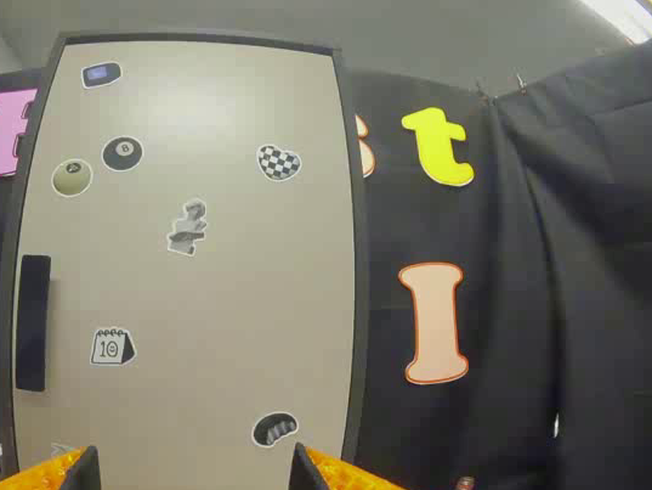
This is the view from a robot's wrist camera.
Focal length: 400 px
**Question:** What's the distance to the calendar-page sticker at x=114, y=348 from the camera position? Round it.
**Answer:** Somewhere near 32 cm.

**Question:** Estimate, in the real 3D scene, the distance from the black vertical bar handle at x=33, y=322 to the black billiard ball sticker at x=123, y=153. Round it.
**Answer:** That's roughly 22 cm.

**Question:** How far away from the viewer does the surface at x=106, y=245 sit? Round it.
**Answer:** About 34 cm from the camera.

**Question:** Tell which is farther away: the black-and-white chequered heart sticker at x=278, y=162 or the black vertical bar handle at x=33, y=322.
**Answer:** I think the black-and-white chequered heart sticker.

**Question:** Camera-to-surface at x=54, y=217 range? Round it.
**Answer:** The depth is 33 cm.

